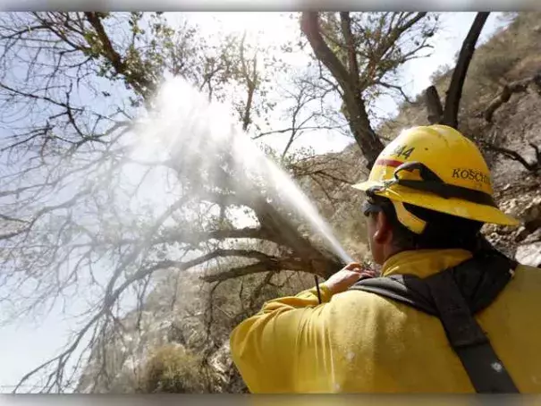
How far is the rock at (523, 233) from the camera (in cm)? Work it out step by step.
Edges: (515, 241), (528, 228)
Actual size ≈ 15.1 cm
Size in the image = √((528 - 515)² + (241 - 228)²) = 18 px
Focal length ≈ 420 px
Distance from the camera = focal length × actual size / size in the image = 420 × 15.1 / 18 = 352.3 cm
